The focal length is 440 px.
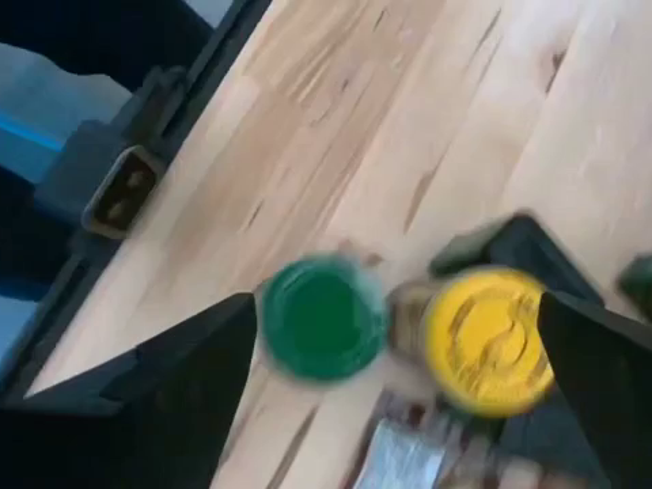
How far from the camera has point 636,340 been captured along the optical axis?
73 millimetres

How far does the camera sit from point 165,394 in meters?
0.069

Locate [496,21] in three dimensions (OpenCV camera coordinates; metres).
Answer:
(0.109, -0.143, 0.273)

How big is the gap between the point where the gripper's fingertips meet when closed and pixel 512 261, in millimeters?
91

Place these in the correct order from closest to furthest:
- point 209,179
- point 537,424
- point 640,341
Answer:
point 640,341, point 537,424, point 209,179

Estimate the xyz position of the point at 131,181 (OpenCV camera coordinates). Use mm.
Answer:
(-91, -30, 213)

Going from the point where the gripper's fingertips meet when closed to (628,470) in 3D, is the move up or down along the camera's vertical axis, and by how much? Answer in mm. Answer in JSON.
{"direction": "down", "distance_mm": 22}

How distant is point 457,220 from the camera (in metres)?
0.256

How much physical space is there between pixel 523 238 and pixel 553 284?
2.3 centimetres

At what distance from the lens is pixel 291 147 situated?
257mm

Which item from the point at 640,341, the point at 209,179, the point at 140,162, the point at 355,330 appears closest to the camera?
the point at 640,341

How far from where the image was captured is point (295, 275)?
14.5 cm

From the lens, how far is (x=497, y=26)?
0.273 meters

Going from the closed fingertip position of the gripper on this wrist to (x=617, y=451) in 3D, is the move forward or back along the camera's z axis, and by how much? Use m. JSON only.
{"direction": "back", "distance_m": 0.031}

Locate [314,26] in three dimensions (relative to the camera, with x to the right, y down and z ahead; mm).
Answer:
(-7, -132, 266)

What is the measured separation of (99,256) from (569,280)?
0.231 meters

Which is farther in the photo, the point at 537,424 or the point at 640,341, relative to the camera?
the point at 537,424

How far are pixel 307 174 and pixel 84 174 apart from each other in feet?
0.363

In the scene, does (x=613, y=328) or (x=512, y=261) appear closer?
(x=613, y=328)

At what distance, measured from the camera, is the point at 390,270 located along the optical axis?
251mm

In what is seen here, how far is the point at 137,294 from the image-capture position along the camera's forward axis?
24.2cm

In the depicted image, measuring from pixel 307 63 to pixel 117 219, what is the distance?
0.453 ft

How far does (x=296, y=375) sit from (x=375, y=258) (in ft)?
0.400

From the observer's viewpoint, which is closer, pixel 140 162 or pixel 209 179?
pixel 140 162

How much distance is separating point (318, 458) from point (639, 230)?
23.6 centimetres

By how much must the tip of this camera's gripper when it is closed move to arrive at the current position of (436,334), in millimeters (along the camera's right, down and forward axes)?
(19, 13, 39)

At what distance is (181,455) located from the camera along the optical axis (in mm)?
74
